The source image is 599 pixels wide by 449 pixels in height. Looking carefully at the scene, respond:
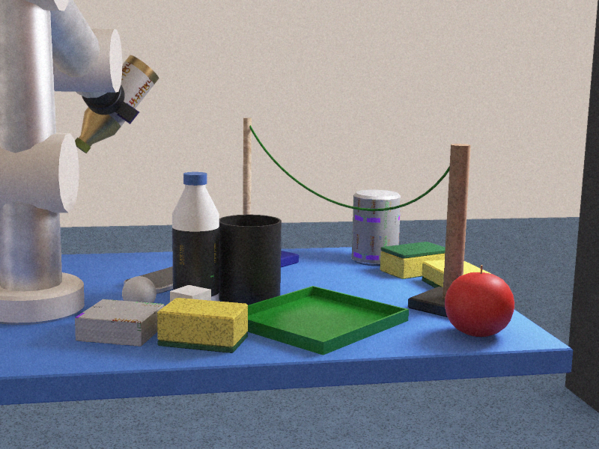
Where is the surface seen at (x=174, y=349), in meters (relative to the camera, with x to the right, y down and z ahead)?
(-0.138, 0.138, 0.935)

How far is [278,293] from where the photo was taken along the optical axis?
112.9cm

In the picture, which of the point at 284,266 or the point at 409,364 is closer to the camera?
the point at 409,364

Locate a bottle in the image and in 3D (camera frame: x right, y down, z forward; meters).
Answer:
(133, 93), at (-0.296, -0.235, 1.511)

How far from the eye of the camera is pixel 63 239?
5.12 meters

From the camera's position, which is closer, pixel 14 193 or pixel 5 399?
pixel 5 399

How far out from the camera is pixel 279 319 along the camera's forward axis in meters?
1.04

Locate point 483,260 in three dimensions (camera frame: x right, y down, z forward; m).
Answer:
(1.040, 0.201, 4.788)

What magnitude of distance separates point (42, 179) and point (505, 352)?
56.6 cm

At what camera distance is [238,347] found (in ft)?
3.10

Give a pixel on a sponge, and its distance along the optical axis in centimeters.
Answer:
(409, 258), 124.2 centimeters

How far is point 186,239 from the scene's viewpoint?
106.1 cm

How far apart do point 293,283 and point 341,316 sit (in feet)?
0.58

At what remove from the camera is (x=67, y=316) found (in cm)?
103.5

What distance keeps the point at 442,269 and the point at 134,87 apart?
0.67 metres

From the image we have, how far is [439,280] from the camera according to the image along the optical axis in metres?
1.18

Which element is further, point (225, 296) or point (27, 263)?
point (225, 296)

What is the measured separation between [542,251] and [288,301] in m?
4.20

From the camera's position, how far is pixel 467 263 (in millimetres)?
1222
